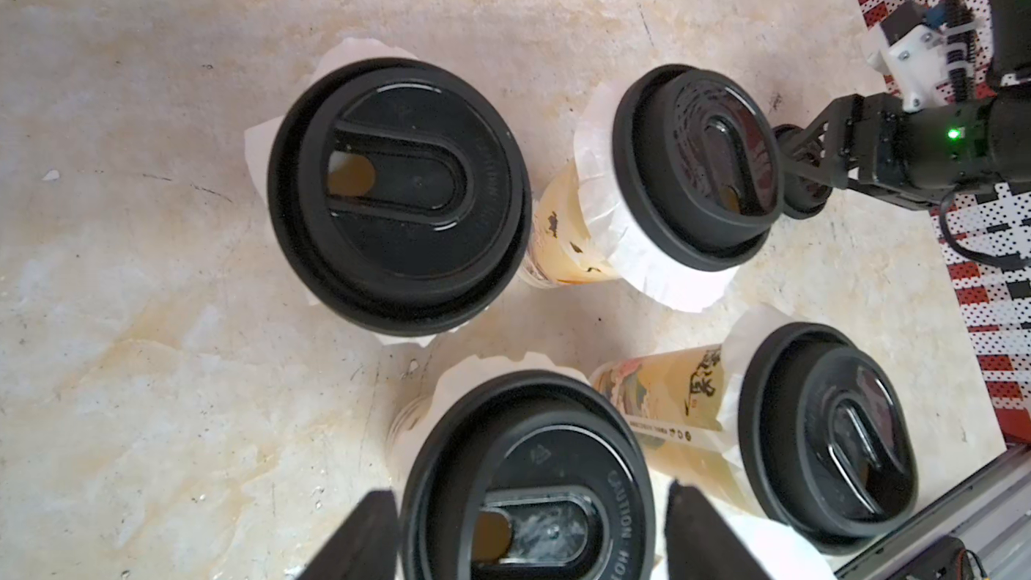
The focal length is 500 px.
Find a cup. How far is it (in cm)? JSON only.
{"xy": [769, 414], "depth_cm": 20.6}
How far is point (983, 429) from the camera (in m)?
0.542
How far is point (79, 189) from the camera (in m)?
0.274
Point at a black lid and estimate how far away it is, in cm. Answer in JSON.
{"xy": [407, 255], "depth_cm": 15.3}
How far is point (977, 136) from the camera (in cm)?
32.8
